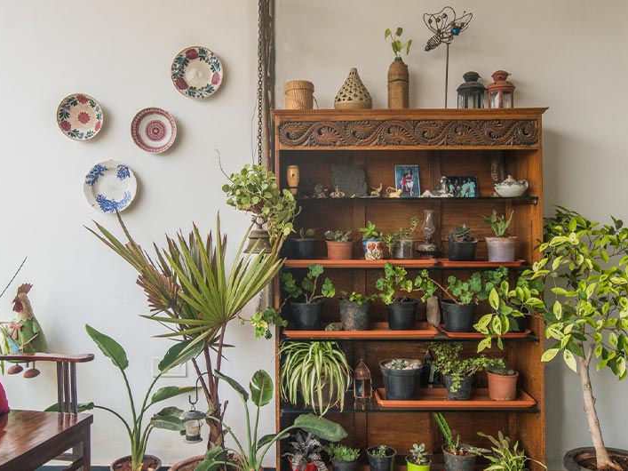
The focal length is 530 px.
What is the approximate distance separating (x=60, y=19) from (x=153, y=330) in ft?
5.90

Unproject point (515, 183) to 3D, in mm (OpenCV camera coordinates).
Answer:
(995, -257, 2610)

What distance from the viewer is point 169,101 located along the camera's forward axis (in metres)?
2.92

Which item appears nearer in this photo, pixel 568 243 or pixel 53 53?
pixel 568 243

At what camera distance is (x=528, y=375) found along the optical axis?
2.70 meters

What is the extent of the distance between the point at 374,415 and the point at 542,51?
2.17 meters

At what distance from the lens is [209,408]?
8.59 ft

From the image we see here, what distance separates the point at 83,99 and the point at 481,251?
2.35m

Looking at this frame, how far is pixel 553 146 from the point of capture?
2.88 m

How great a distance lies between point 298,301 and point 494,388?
3.55ft

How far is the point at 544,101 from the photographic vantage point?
2.87 metres

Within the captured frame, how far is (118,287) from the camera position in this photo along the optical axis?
2.95 m

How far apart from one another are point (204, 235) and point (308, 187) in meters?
0.63

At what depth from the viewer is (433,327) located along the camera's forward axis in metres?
2.75

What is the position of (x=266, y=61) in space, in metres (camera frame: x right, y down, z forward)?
(-0.25, -0.94, 2.85)

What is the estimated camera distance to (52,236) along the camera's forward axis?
117 inches

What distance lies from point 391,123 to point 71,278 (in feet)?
6.36

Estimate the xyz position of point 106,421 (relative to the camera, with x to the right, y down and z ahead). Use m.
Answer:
(-1.16, 1.04, 2.95)

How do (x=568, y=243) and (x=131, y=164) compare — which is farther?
(x=131, y=164)

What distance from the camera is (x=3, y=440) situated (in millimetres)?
2060

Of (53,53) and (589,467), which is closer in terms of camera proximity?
(589,467)
